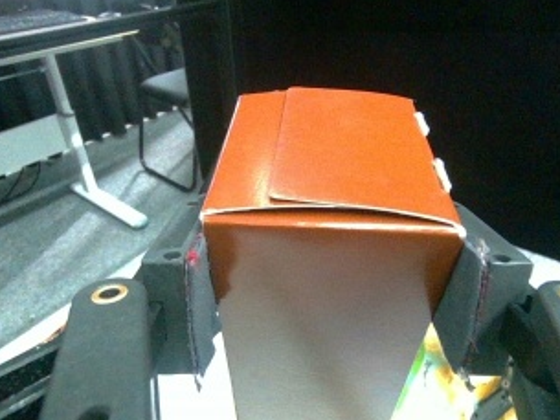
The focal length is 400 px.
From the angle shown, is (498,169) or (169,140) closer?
(498,169)

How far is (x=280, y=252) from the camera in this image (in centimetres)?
8.4

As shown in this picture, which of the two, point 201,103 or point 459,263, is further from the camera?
point 201,103

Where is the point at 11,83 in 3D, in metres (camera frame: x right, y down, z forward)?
(-1.199, -0.567, 1.773)

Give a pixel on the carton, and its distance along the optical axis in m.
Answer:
(340, 164), 0.093 m

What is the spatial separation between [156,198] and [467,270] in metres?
1.79

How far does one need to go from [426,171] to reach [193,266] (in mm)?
57

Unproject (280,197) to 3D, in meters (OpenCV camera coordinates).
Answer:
(0.000, -0.003, 0.083)

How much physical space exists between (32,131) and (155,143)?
29.31 inches

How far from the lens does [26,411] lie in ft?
0.20

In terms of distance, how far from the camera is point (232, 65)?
4.489 feet

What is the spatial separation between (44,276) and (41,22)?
828mm

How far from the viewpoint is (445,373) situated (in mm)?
378

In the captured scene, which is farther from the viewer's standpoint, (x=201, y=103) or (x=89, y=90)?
(x=89, y=90)

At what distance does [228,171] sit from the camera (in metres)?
0.09

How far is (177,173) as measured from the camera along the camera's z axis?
195.5cm

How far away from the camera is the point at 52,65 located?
56.79 inches

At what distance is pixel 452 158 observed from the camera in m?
1.23
